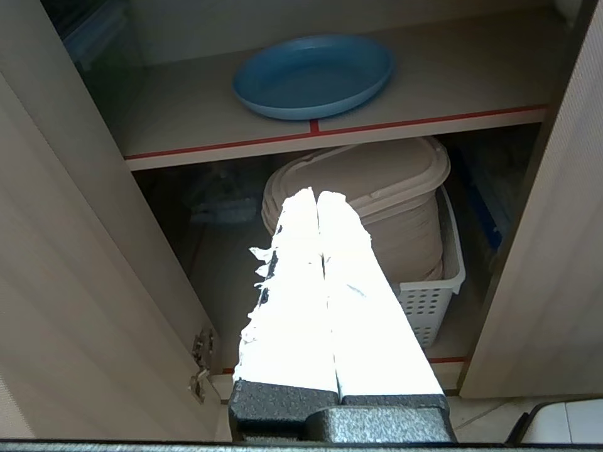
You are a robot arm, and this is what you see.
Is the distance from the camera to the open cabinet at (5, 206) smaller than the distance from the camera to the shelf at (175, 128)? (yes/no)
Yes
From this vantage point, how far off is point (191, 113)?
Roughly 51.4 centimeters.
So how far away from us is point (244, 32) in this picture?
About 63.3 centimeters.
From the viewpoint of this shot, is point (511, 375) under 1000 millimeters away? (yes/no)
Yes
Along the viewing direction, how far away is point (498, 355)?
Estimated at 56.1 centimeters.
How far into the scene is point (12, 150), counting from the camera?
Somewhere near 29.1 centimeters.
